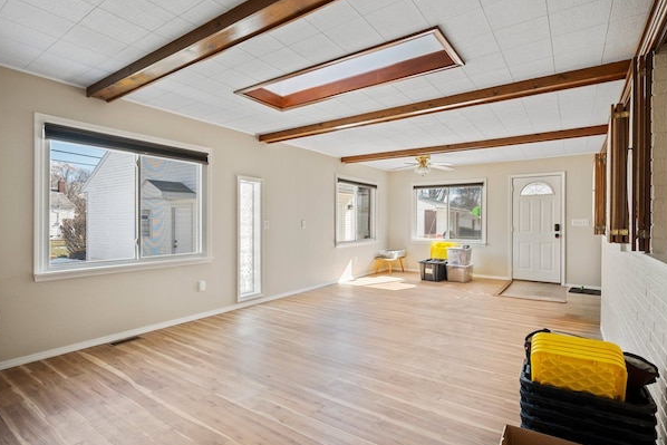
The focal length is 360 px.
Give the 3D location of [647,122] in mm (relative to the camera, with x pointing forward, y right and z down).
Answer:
(1783, 1587, -506)

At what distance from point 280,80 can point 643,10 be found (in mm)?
2564

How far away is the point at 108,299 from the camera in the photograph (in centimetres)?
367

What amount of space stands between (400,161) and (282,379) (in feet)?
18.4

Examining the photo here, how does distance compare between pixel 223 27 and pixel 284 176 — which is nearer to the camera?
pixel 223 27

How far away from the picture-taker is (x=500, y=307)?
16.5 ft

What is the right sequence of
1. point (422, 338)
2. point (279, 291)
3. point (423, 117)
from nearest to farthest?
point (422, 338) < point (423, 117) < point (279, 291)

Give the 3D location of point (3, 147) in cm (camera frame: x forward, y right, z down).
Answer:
(303, -272, -62)

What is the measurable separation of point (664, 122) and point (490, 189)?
6.02m

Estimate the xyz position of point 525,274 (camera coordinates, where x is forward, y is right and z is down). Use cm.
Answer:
(719, 391, 107)

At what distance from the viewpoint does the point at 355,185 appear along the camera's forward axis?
770 cm

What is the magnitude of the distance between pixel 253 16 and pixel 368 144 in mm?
3938

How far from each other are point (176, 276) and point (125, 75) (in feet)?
7.38

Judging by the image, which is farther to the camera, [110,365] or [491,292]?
[491,292]

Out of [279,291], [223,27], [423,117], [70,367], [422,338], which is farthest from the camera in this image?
[279,291]

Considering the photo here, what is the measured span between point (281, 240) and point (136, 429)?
12.1ft

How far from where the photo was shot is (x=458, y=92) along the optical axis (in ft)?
11.5

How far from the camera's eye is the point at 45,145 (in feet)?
10.7

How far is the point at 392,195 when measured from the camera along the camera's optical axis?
8908 mm

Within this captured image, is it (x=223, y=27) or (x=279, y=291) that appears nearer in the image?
(x=223, y=27)

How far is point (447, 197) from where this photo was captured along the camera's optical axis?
8.24m

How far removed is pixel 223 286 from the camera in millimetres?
4820

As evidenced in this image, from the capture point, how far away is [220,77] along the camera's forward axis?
3.21 metres
